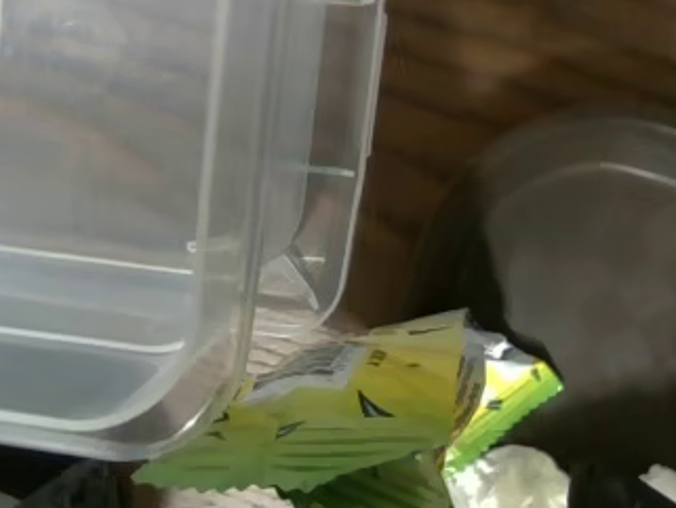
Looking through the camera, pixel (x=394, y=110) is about 0.19 m away.
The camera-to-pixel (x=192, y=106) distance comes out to 0.19 m.
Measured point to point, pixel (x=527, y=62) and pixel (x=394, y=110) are 0.04 m apart.
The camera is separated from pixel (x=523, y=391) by 0.19 m.
